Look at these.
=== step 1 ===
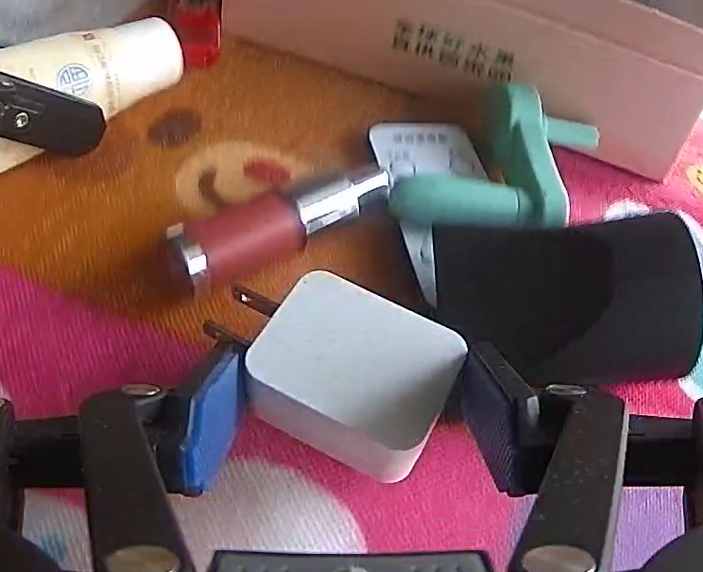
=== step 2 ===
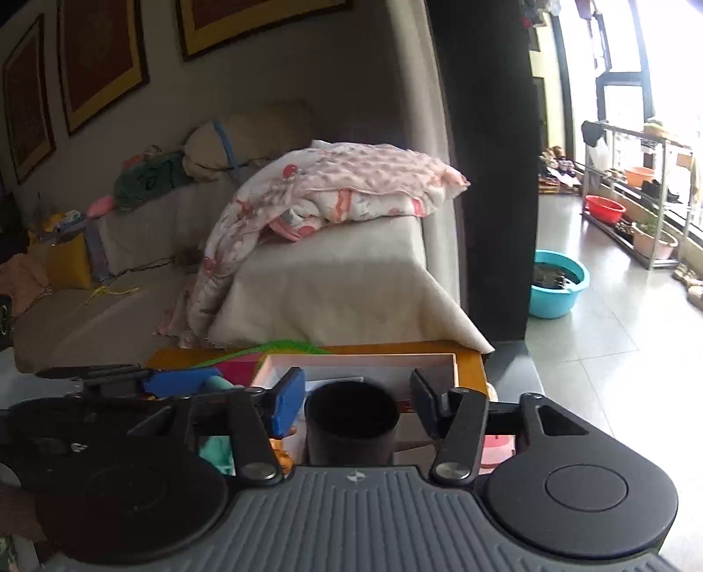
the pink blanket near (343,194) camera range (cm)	41.3
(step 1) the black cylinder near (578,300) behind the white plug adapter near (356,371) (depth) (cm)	3.7
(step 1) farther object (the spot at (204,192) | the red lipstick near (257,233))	spot at (204,192)
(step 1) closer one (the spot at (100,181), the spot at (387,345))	spot at (387,345)
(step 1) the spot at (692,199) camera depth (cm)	26.5
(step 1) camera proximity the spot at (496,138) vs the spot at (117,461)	spot at (117,461)
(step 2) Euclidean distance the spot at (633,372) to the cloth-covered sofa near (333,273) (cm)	116.6
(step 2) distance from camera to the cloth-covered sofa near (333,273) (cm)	40.1
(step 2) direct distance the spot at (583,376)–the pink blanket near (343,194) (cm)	103.2
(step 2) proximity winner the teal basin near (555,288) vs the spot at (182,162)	spot at (182,162)
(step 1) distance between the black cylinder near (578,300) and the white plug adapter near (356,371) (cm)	6.8
